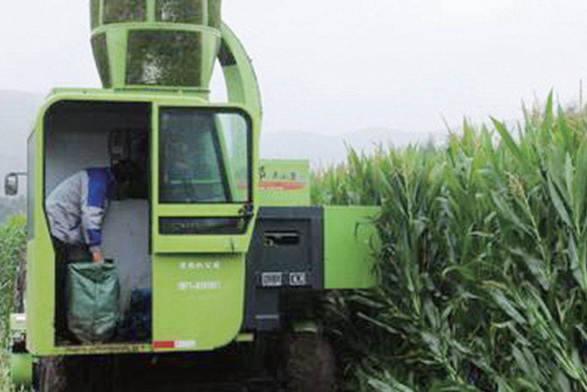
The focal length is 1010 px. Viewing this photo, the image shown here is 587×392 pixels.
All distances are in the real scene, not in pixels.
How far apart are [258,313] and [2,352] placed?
292 inches

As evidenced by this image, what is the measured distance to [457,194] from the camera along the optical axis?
6845mm

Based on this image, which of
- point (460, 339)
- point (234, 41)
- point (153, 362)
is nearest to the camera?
point (460, 339)

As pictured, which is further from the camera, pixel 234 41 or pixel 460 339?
pixel 234 41

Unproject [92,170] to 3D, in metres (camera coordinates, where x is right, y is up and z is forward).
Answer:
(-1.46, 0.19, 7.43)

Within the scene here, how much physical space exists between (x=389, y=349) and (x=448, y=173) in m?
1.58

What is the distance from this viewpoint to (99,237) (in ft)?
24.0

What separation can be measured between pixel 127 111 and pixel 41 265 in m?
1.26

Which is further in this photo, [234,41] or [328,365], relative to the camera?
[234,41]

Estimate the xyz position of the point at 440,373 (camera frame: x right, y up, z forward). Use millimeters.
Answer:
(999, -1202, 6827)

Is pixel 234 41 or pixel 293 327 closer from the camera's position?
pixel 293 327

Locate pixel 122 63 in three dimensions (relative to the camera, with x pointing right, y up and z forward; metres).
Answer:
(-1.50, 1.17, 8.91)

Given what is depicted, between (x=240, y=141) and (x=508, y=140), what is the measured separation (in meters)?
1.99

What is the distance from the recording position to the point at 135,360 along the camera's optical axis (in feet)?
26.1

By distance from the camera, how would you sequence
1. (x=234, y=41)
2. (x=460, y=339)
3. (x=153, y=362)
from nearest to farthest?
(x=460, y=339), (x=153, y=362), (x=234, y=41)

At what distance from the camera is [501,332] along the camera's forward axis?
6.20m

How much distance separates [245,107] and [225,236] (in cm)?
93

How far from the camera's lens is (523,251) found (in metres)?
5.78

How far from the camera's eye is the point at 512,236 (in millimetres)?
5962

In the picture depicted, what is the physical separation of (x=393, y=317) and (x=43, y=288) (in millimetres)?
2521

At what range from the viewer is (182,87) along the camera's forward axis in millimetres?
8901

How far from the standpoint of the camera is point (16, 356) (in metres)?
8.92

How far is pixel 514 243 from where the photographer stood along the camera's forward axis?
19.5ft
